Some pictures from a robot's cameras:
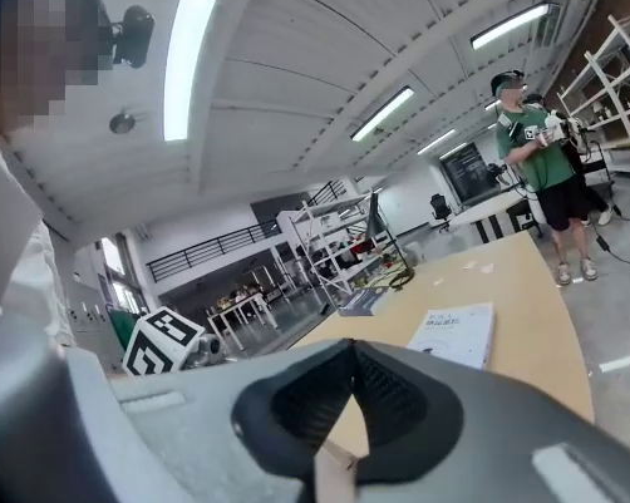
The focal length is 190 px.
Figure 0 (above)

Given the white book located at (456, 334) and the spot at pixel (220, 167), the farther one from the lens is the spot at pixel (220, 167).
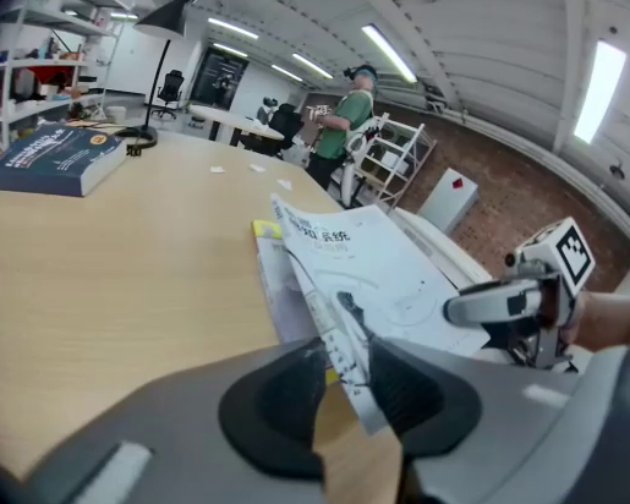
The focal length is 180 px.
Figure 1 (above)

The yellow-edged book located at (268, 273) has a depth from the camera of 0.23m.
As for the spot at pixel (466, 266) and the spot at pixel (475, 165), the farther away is the spot at pixel (475, 165).
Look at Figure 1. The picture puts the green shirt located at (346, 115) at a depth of 1.18m.
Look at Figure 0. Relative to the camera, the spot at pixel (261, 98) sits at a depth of 1.70m.
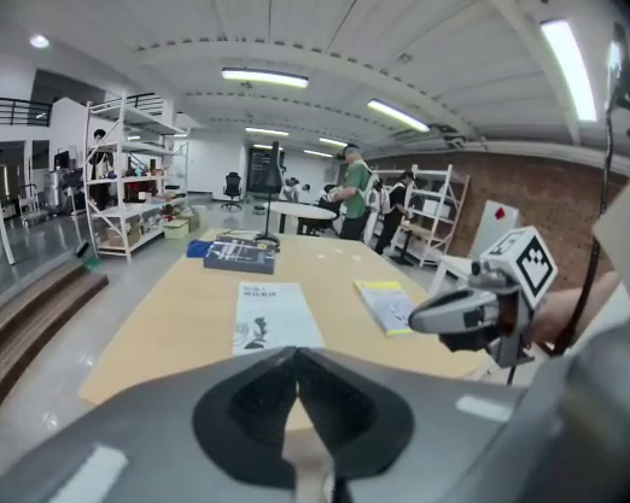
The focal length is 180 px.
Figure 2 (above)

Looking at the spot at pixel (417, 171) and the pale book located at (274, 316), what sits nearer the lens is the pale book located at (274, 316).
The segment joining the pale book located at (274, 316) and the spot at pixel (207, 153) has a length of 6.70m.
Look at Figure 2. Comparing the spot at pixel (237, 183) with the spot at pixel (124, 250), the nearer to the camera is the spot at pixel (124, 250).
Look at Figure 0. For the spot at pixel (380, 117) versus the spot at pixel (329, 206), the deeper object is the spot at pixel (329, 206).
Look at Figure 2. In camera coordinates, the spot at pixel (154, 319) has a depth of 0.31m.
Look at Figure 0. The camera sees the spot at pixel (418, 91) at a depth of 2.24m.
